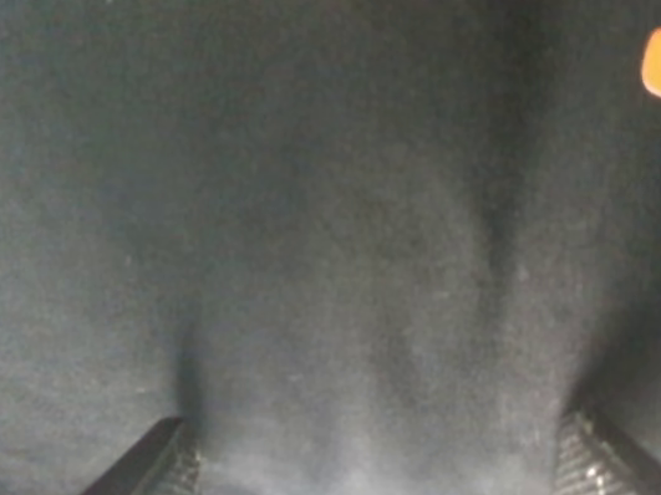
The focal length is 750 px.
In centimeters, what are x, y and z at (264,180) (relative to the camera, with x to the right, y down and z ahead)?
(-1.0, -1.0, 11.5)

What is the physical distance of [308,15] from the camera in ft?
0.328

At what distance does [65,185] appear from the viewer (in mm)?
118

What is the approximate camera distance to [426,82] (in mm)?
103

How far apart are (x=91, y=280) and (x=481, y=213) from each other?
6.4cm

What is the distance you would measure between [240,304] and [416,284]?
29 millimetres

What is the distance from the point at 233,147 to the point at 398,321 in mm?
37

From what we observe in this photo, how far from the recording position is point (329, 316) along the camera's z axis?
0.121 metres

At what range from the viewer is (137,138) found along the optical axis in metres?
0.113

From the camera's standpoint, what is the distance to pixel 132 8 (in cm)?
10.4

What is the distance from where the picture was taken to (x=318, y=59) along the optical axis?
103 mm

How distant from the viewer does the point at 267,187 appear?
11.5 centimetres

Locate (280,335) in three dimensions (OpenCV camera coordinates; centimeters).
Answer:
(-0.8, 1.4, 12.4)

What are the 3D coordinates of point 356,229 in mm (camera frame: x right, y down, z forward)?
(4, -3, 115)

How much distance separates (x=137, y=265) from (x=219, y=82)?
34 millimetres

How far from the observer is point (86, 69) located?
0.109 m

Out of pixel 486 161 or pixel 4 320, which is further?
pixel 4 320

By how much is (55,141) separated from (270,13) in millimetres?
39

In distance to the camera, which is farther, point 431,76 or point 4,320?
point 4,320
